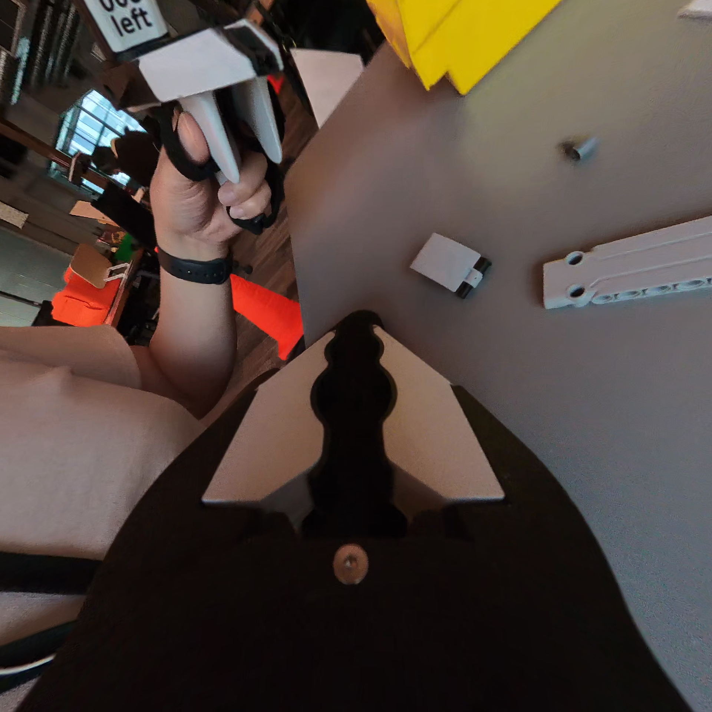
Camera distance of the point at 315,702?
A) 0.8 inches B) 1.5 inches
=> B) 1.5 inches
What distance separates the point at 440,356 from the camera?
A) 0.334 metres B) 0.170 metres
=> B) 0.170 metres
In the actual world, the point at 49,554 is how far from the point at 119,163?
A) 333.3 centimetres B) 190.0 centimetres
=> A) 333.3 centimetres
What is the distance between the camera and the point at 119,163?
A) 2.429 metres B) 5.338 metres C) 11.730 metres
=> A) 2.429 metres
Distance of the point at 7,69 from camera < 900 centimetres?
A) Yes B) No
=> A) Yes
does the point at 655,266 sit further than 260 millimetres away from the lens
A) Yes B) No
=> B) No
